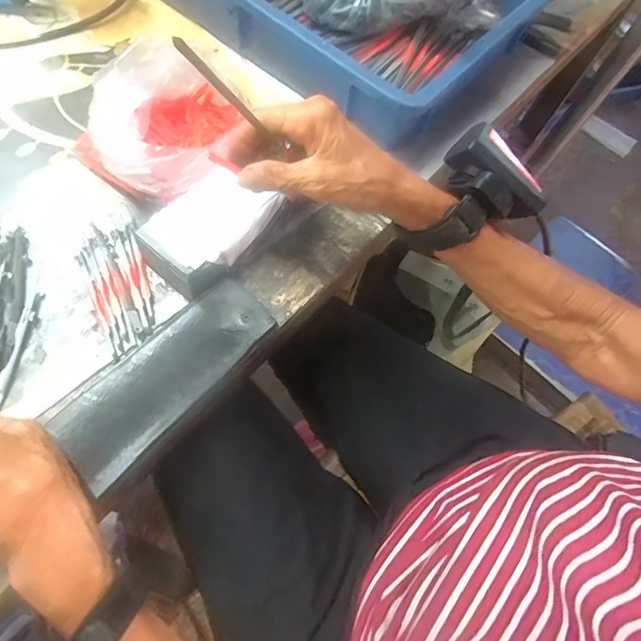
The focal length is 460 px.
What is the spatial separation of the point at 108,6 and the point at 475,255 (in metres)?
0.487

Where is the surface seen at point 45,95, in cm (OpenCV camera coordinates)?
(-27.2, -22.4, 42.5)

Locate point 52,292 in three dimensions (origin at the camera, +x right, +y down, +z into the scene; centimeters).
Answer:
(-20.7, -2.2, 34.5)

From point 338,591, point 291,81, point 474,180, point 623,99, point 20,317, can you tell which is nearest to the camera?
point 474,180

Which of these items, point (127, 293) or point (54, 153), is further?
point (54, 153)

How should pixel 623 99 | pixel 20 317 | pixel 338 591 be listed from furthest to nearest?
pixel 623 99
pixel 338 591
pixel 20 317

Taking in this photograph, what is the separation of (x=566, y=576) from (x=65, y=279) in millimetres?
377

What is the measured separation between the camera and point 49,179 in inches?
15.33

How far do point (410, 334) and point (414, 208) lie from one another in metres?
0.819

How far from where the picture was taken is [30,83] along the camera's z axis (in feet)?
1.409

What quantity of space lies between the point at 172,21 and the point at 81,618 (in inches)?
21.75

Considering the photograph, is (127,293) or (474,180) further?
(127,293)

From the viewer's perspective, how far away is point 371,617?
0.332 metres

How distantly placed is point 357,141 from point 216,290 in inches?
6.16

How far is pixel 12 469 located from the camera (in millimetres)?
237

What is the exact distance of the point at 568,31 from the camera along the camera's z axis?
57.5 centimetres

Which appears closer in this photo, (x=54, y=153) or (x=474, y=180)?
(x=474, y=180)

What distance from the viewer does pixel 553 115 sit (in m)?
1.119

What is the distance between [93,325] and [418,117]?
12.53 inches

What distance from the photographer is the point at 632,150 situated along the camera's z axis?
1460 millimetres

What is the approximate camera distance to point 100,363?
1.091ft

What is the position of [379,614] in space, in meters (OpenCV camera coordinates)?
(0.038, 0.191, 0.325)

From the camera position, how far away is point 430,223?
0.316 m
